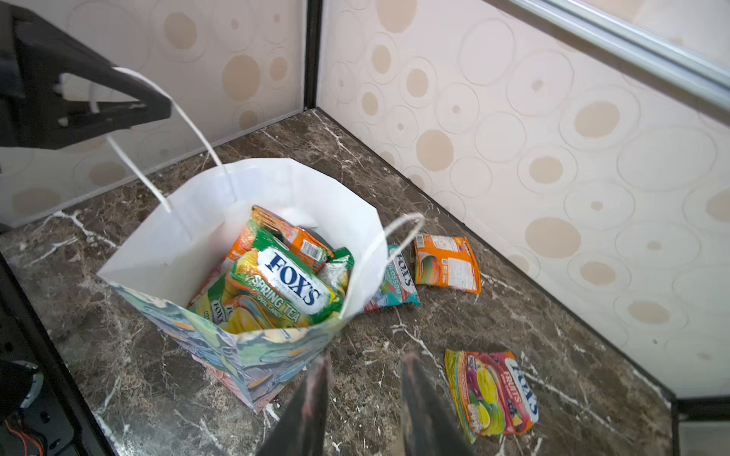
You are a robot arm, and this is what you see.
Question: Please tell me the depth of the fruit packet located at (495, 399) as seen from the camera. Tell me briefly.
Answer: Somewhere near 407 mm.

Question: Width across the fruit packet located at (495, 399), please. Answer in a sentence.
Answer: My estimate is 134 mm.

Question: Compare the depth of the teal packet located at (396, 292) and the green packet located at (270, 293). Which is farther? Answer in a sentence.
Answer: The teal packet is the more distant one.

